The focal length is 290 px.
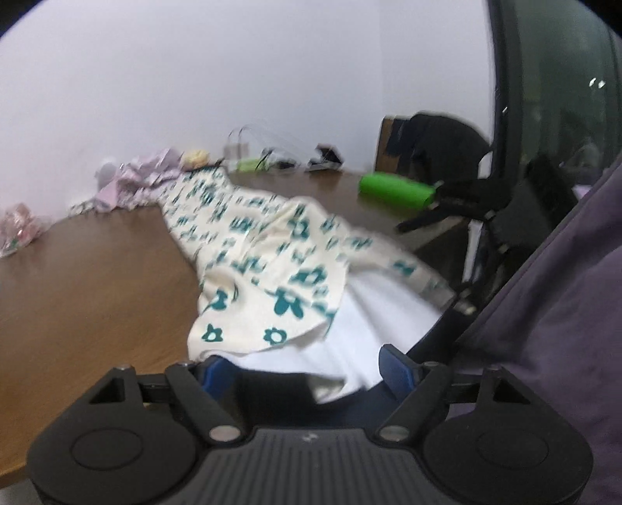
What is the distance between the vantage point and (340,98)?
3.566 feet

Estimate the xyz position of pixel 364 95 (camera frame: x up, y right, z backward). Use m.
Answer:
(0.883, 0.251, -1.162)

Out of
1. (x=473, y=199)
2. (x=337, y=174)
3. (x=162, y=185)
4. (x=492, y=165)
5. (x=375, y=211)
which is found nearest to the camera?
(x=473, y=199)

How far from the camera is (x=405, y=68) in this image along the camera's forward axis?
1.072m

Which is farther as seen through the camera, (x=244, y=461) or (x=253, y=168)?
(x=253, y=168)

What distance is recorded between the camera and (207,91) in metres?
0.750

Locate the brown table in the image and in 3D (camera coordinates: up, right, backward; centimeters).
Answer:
[89, 279], at (-0.2, -25.2, -25.1)

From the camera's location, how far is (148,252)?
11.93 inches

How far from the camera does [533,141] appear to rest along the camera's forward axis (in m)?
0.878

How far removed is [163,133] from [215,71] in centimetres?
27.6

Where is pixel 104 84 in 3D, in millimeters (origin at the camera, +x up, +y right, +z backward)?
(567, -610, -520)

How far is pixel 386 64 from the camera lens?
1.121 metres

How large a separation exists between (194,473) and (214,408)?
0.088 feet

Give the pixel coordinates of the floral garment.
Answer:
(268, 256)

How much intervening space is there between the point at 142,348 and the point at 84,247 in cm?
31.8

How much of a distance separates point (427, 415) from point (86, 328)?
247mm

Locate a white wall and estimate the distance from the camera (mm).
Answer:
(233, 69), 765 mm

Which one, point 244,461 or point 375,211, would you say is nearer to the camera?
point 244,461

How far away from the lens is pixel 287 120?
0.979 meters

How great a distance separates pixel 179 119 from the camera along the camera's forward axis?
732mm
